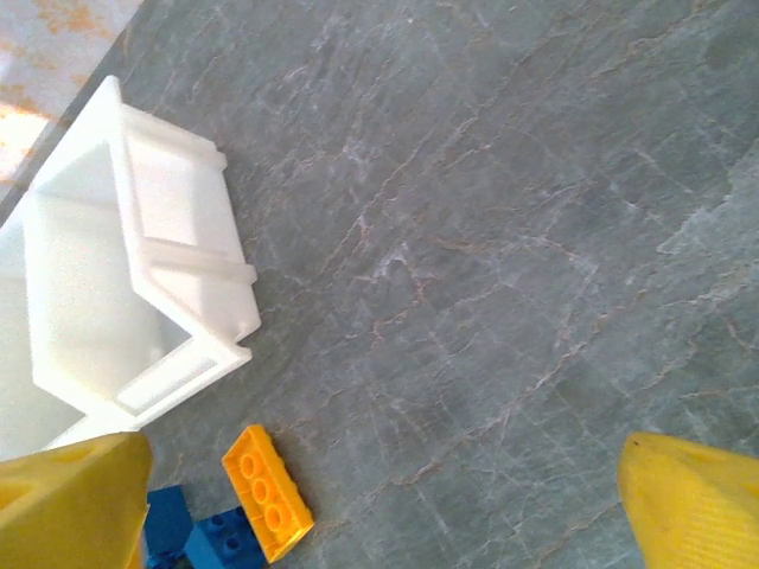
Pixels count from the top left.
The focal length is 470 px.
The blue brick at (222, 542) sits 20.3 cm from the gripper's fingertips.
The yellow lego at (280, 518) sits 17.8 cm from the gripper's fingertips.
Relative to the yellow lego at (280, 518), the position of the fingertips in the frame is higher.
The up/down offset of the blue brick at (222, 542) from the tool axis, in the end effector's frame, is 16.0 cm down.
